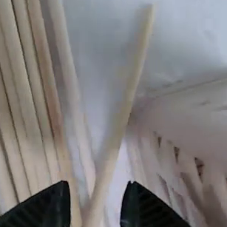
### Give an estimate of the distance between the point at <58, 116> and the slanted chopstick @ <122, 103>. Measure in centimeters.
3.0 cm.

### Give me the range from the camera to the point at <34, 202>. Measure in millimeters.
112 mm.

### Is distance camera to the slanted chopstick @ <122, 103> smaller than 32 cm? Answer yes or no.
Yes.

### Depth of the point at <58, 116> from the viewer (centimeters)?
15.0 cm.

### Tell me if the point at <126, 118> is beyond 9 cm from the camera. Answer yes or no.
Yes.

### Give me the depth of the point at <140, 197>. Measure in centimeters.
12.1 cm.

